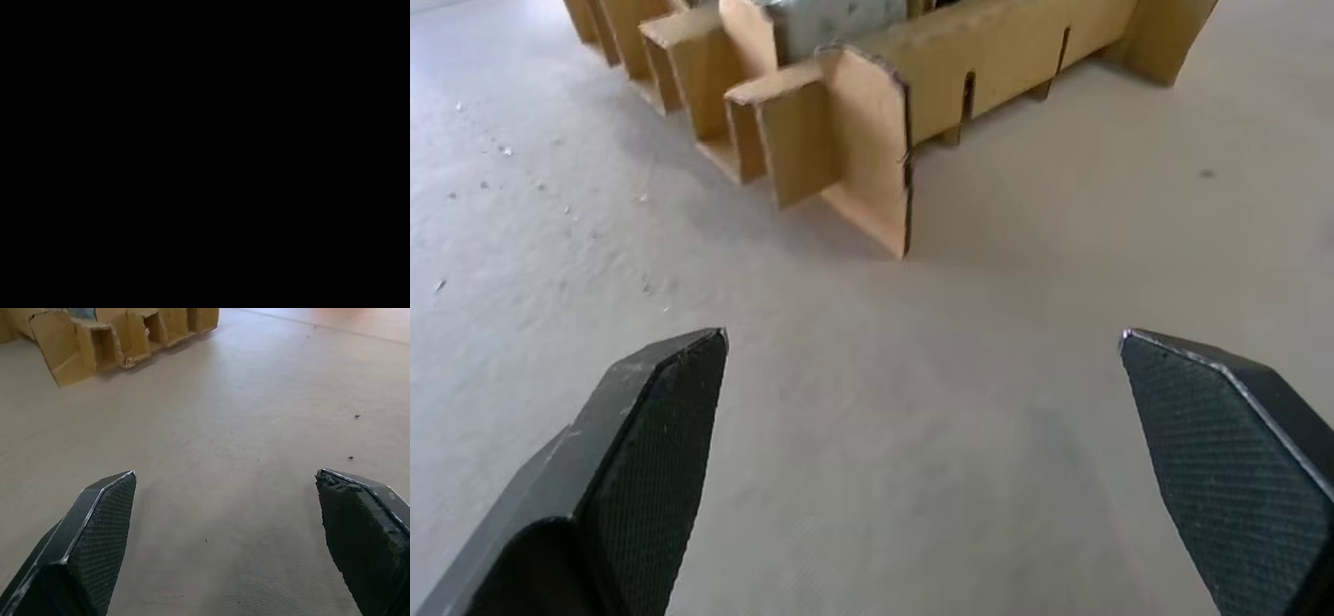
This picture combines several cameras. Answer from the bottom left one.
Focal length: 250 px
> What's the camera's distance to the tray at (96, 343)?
The depth at the tray at (96, 343) is 7.0 inches.
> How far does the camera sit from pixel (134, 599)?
The distance between the lens and pixel (134, 599) is 3.4 inches.
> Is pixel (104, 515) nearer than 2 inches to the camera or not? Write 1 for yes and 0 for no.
0
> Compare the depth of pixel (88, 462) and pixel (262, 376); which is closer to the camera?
Checking pixel (88, 462) against pixel (262, 376), the one with less depth is pixel (88, 462).
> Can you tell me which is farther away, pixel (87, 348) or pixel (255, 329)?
Given pixel (87, 348) and pixel (255, 329), the farther one from the lens is pixel (255, 329).
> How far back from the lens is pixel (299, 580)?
The z-distance from the camera to pixel (299, 580) is 3.5 inches.
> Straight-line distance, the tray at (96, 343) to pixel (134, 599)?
distance from the tray at (96, 343) to pixel (134, 599) is roughly 6.6 inches
